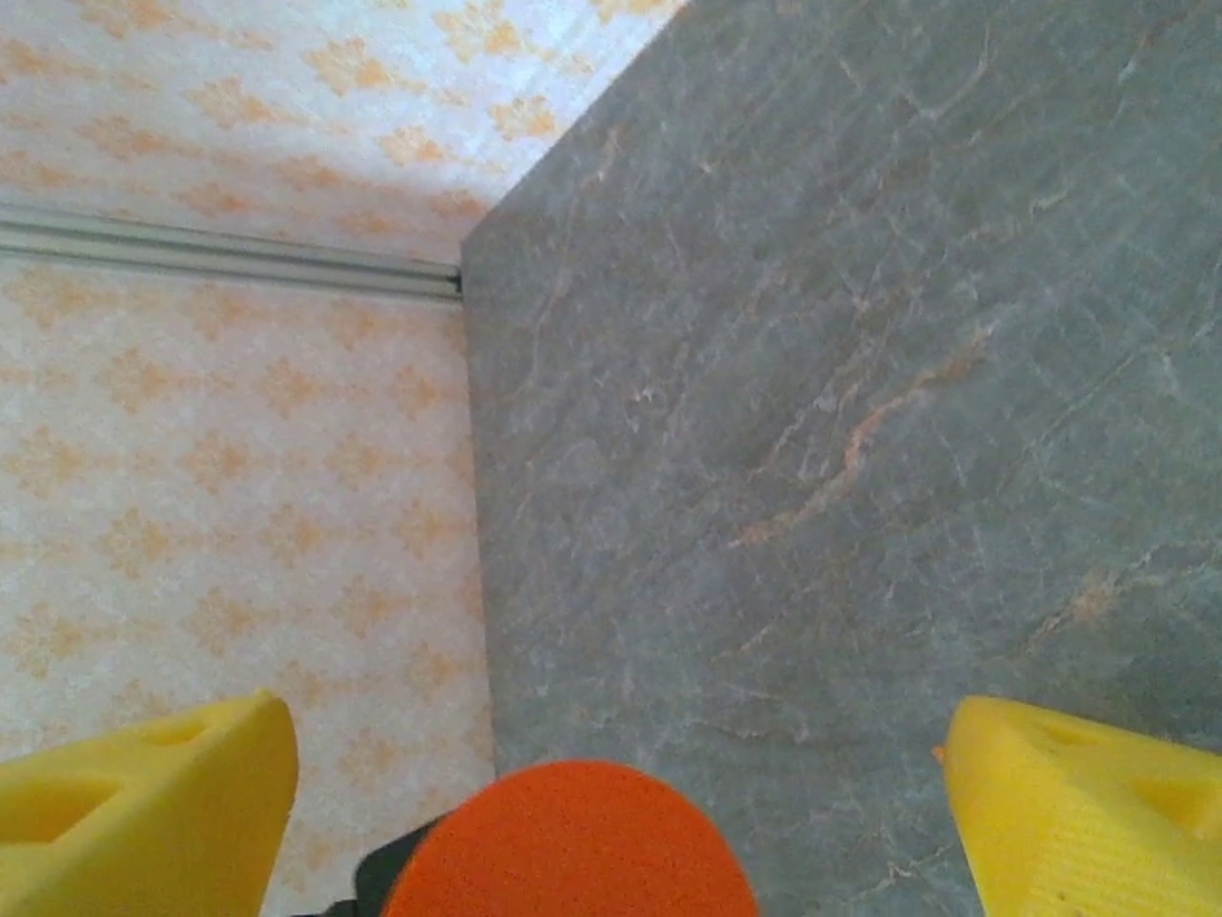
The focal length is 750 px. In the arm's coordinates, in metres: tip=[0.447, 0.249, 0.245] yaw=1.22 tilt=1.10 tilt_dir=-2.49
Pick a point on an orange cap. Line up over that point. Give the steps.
Orange cap: pixel (575, 849)
Going straight down, the gripper lands: right of the image
Offset right in the image ~ -0.010 m
Offset up in the image ~ -0.017 m
Image right, in the arm's axes = (cos(yaw), sin(yaw)) = (cos(1.22), sin(1.22)) = (0.344, 0.939)
Image up, in the arm's axes = (-sin(yaw), cos(yaw)) = (-0.939, 0.344)
Move = offset right * image right + offset up * image up = -0.010 * (0.344, 0.939) + (-0.017) * (-0.939, 0.344) = (0.013, -0.015) m
New position = tip + move = (0.447, 0.249) + (0.013, -0.015) = (0.460, 0.234) m
Length of the move = sqrt(0.013**2 + (-0.015)**2) = 0.01985 m
Lined up before the move (within 0.02 m)? 0.01985 < 0.02, so yes
